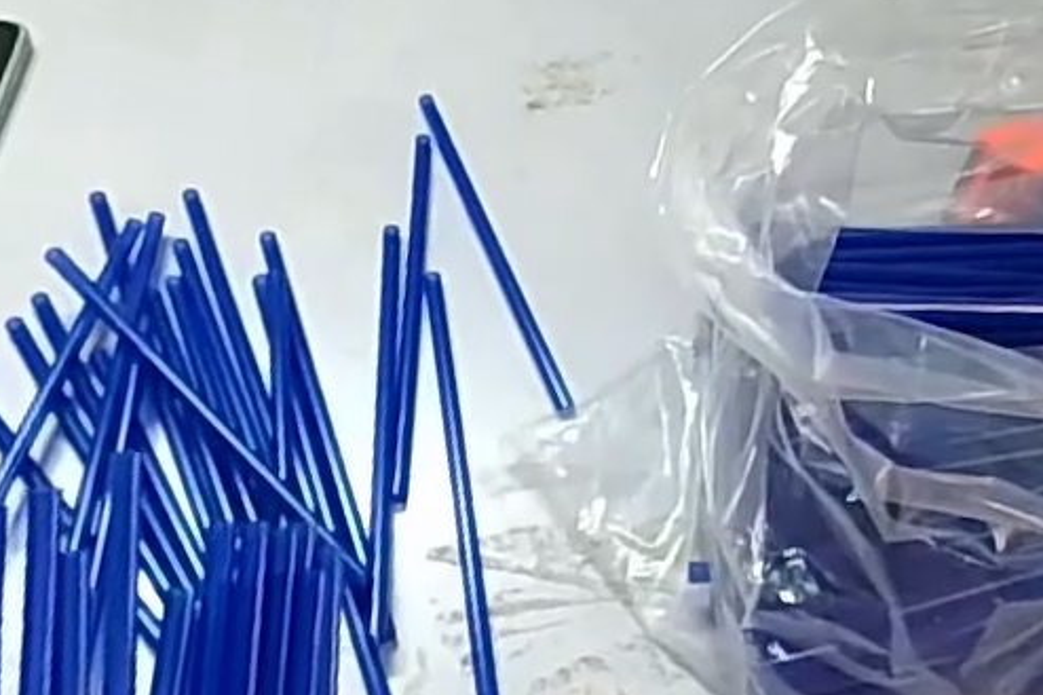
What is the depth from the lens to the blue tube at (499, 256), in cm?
59.9
